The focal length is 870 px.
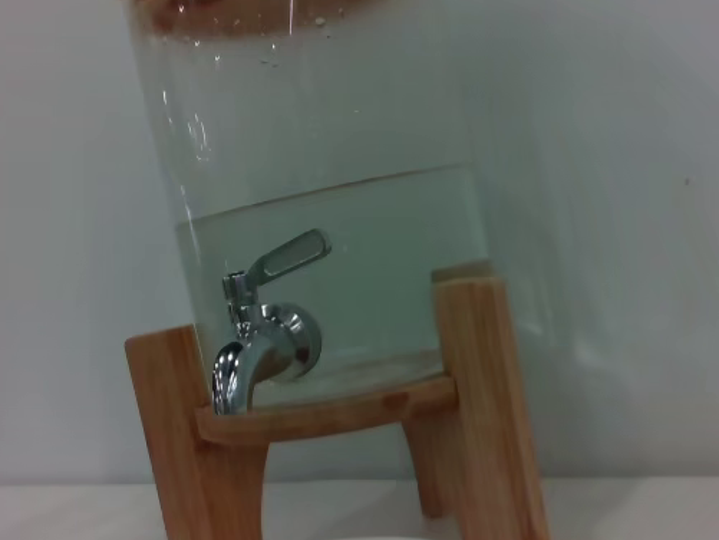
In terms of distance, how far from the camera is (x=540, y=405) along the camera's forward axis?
1.739 ft

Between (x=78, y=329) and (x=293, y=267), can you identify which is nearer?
(x=293, y=267)

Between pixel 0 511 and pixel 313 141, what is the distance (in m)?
0.519

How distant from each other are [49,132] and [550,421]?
460 millimetres

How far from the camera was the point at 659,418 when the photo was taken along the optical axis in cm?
49.3

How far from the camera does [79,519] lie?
661mm

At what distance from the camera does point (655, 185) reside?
46.9cm

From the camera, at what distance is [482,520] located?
14.58 inches

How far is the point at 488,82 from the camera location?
1.666 ft

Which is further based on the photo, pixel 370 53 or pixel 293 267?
pixel 370 53

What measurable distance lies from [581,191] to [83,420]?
1.600 feet

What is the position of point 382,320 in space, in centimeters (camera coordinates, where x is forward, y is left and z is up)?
(38.7, -1.0, -2.3)

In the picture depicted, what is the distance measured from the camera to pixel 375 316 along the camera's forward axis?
38.6cm

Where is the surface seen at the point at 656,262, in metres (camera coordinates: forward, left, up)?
(0.477, -0.164, 0.004)

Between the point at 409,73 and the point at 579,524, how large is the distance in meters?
0.246

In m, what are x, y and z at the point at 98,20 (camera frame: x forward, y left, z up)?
(0.664, 0.195, 0.187)

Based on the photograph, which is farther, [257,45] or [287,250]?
[257,45]

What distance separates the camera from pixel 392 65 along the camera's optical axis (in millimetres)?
401

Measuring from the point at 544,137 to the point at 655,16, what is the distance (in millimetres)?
85

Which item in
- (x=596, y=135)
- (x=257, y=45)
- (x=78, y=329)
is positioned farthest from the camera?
(x=78, y=329)

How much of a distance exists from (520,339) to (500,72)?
0.525 feet

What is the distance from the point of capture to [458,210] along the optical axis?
1.341 feet

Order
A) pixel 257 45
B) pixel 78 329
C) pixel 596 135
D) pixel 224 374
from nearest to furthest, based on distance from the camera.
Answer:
pixel 224 374 < pixel 257 45 < pixel 596 135 < pixel 78 329
